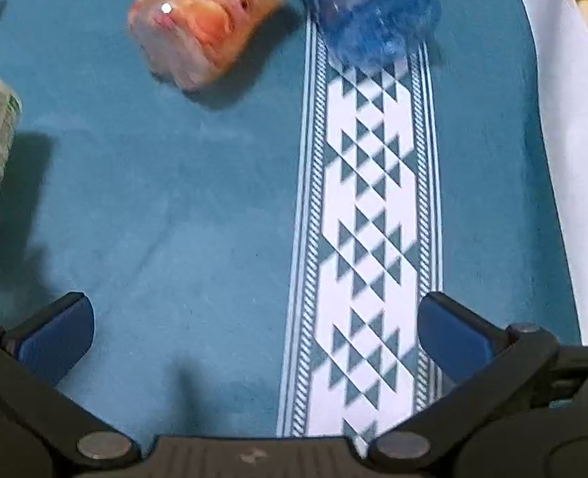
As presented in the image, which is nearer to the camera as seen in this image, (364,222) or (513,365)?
(513,365)

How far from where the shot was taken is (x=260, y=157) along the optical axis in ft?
0.831

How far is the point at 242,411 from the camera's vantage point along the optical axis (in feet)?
0.703

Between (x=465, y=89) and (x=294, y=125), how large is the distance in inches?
3.96

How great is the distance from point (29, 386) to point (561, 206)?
223mm

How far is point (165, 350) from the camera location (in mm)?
222

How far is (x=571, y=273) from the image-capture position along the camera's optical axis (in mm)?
204

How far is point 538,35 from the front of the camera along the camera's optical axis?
0.856 feet

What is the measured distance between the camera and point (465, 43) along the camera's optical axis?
0.912ft

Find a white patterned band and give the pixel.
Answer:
[370, 202]

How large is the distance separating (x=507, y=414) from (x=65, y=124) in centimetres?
26.3

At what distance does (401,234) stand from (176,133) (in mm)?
126

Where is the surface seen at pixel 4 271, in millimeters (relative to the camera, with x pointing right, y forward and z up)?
(-148, 231, -20)

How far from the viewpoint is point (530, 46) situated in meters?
0.276

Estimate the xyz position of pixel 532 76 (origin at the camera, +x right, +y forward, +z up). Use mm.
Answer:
(144, 267, 92)

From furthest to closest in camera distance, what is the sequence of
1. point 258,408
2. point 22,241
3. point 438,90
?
point 438,90, point 22,241, point 258,408

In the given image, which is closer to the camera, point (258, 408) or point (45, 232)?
point (258, 408)

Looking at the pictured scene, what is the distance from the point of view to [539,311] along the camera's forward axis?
0.728 feet
